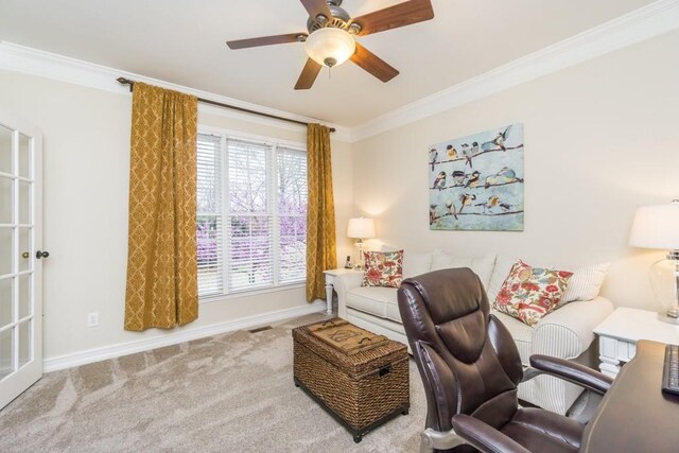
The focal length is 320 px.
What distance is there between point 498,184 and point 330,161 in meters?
2.19

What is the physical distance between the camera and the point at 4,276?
2.17 metres

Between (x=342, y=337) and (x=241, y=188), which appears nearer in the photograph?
(x=342, y=337)

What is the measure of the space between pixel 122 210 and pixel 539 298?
362cm

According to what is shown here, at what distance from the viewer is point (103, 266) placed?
9.55 ft

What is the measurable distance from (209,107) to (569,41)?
3.39 meters

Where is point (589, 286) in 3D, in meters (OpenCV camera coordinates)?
(1.79, 0.43, 2.25)

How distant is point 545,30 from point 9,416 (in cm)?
452

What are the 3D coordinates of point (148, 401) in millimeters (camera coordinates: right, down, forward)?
(-1320, 1207, 2174)

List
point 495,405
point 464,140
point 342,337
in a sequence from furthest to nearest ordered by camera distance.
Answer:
1. point 464,140
2. point 342,337
3. point 495,405

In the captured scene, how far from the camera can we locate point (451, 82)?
3.18 m

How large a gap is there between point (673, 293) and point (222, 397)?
3.12 meters

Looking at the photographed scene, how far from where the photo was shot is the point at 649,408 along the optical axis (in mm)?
861

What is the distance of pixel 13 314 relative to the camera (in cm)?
227

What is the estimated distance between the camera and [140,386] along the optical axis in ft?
7.79

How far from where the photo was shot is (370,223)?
4.16m

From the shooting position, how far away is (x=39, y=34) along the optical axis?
7.73 ft

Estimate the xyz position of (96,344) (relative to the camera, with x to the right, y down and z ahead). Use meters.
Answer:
(-2.21, 1.07, 2.86)

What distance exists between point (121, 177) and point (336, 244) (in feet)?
8.69

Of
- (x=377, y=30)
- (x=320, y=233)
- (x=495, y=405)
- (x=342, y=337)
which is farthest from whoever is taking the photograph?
(x=320, y=233)

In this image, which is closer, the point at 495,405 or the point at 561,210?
the point at 495,405

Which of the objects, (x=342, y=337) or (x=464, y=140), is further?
(x=464, y=140)

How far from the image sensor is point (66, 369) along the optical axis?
2.67 metres
